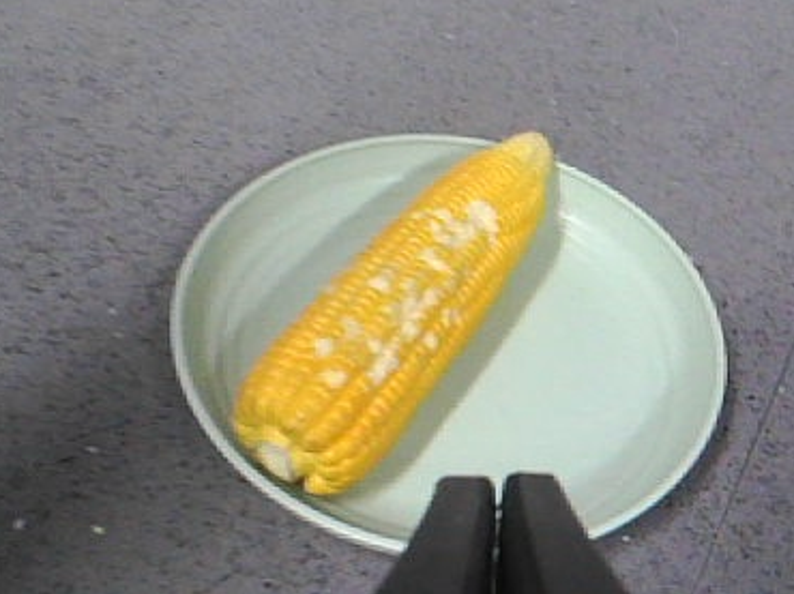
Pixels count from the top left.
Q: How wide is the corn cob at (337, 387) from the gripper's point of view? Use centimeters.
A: 4.7 cm
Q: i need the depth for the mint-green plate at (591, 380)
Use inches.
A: 15.7 in
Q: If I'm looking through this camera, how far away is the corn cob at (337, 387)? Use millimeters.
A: 326 mm
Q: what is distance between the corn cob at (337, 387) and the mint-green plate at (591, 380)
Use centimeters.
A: 11.1 cm
